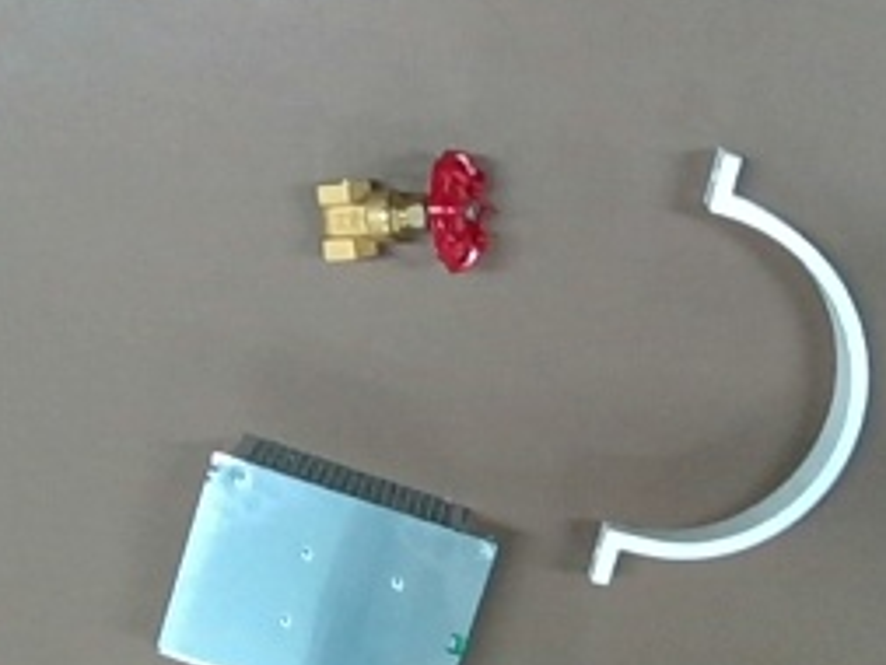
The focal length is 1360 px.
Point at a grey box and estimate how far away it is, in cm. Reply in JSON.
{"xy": [334, 579], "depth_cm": 59.5}
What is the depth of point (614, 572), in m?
0.624
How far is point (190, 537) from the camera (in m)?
0.597
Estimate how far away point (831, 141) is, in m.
0.591
